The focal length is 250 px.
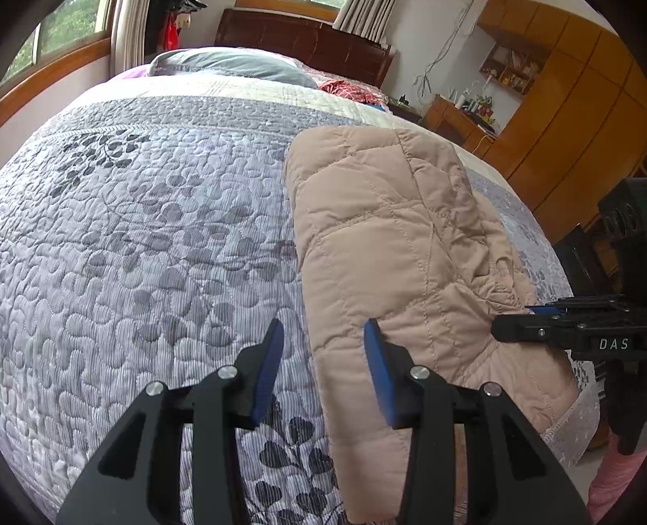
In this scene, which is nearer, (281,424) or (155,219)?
(281,424)

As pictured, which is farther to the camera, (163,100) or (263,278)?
(163,100)

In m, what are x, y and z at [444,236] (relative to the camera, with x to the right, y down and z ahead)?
(0.083, -0.018, 0.156)

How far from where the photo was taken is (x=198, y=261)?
0.621 feet

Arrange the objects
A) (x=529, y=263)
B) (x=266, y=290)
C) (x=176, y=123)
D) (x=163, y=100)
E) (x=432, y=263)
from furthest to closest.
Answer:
1. (x=529, y=263)
2. (x=163, y=100)
3. (x=176, y=123)
4. (x=266, y=290)
5. (x=432, y=263)

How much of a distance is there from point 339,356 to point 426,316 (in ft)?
0.17

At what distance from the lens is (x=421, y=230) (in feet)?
0.50

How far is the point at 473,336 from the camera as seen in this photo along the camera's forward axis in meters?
0.13

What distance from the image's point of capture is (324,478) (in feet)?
0.41

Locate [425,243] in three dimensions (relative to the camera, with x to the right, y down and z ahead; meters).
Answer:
(0.063, -0.012, 0.147)

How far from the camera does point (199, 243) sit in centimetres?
20.0

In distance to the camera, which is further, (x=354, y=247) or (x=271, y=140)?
(x=271, y=140)

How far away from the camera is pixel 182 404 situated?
0.210 feet

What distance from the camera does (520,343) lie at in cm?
12.8

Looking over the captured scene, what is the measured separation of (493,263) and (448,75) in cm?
320.9

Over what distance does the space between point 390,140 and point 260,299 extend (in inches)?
6.49

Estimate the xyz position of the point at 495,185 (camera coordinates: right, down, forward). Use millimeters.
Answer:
(505, -230, 586)

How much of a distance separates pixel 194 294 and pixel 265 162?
19.6cm

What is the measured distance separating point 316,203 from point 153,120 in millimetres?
351

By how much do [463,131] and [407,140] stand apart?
2518mm

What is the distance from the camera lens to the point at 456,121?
2.03m

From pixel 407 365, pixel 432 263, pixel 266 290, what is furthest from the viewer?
pixel 266 290

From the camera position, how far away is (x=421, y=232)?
0.15 m
